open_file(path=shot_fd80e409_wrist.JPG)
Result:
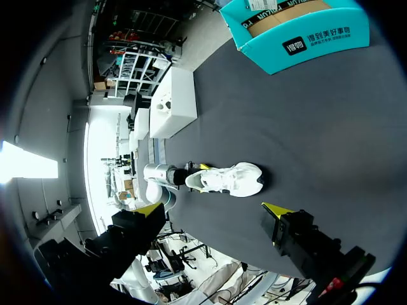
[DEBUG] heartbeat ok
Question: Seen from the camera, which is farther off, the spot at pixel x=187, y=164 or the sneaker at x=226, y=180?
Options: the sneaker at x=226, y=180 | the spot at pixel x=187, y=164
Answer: the spot at pixel x=187, y=164

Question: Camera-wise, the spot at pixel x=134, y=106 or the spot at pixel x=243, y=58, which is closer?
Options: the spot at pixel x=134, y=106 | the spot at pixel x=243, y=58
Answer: the spot at pixel x=243, y=58

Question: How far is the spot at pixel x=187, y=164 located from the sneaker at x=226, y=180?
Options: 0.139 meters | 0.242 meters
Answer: 0.242 meters

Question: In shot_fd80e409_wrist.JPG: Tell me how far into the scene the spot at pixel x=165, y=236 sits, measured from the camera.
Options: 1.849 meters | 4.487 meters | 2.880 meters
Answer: 1.849 meters

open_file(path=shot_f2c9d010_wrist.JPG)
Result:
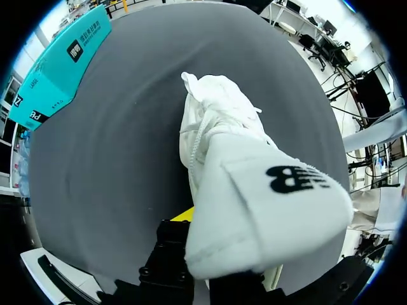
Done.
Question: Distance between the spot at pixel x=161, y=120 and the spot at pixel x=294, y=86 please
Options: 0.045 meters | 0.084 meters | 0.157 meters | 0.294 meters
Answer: 0.294 meters

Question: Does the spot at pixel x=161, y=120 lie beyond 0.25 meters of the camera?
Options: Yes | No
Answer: No

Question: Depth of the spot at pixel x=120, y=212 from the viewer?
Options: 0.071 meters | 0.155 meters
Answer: 0.155 meters

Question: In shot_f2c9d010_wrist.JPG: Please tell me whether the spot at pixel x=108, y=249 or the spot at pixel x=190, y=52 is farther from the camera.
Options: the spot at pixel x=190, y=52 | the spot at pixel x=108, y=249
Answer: the spot at pixel x=190, y=52

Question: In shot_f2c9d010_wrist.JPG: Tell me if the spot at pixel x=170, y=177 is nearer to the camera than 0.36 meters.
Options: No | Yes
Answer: Yes

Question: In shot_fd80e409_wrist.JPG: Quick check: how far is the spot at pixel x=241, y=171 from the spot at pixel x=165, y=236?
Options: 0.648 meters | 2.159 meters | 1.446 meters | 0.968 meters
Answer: 2.159 meters

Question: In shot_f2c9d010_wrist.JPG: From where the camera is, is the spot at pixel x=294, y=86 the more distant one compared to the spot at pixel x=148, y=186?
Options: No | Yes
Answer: Yes

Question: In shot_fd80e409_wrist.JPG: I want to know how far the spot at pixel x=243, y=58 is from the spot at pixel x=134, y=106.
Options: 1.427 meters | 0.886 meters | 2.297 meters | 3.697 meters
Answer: 3.697 meters

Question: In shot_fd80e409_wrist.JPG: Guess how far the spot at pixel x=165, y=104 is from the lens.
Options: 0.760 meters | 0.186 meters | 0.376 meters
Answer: 0.760 meters

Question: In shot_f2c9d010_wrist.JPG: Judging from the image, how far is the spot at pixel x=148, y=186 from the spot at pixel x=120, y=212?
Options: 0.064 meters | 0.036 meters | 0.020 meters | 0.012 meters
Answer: 0.064 meters

